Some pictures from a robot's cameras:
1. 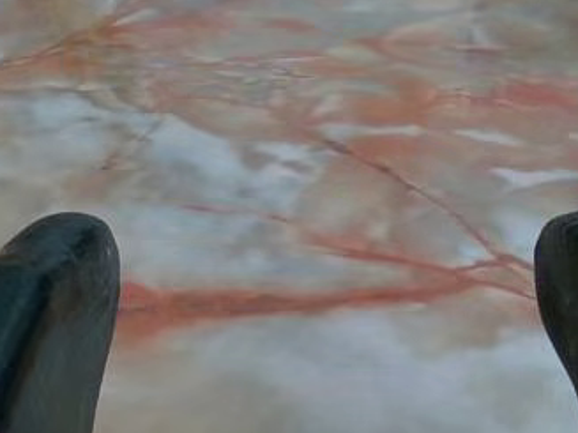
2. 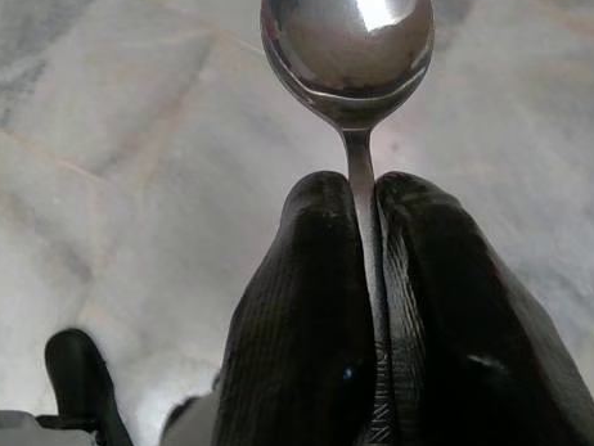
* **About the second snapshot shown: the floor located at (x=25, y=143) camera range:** 69.3 cm
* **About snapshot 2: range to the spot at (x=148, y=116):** 68.4 cm
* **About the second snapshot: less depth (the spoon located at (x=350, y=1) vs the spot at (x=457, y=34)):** the spoon located at (x=350, y=1)
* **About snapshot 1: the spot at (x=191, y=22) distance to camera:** 37.6 cm
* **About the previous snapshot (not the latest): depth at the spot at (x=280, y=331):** 16.9 cm
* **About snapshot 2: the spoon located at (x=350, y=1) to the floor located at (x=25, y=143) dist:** 70.9 cm
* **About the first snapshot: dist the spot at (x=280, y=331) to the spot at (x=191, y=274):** 3.3 cm
